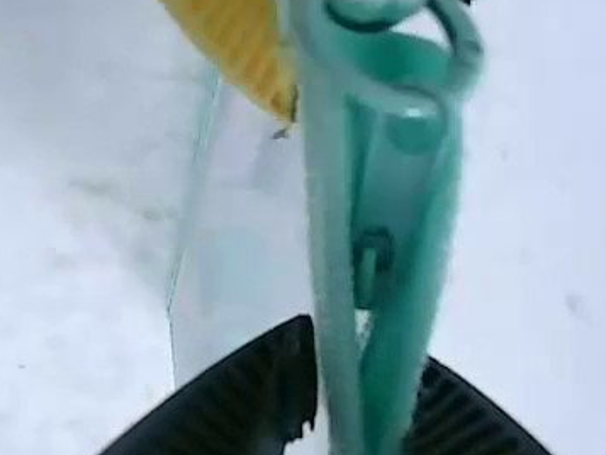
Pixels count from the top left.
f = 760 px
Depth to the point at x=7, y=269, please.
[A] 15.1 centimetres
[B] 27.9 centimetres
B
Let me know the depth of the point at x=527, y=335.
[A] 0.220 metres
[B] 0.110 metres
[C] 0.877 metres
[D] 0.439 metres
D
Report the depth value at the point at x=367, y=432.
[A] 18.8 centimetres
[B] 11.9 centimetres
B
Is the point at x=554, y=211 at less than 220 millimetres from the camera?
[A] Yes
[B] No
B
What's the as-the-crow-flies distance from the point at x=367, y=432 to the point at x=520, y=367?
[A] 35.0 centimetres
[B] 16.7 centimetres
A
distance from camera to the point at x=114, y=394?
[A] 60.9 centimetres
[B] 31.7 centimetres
B
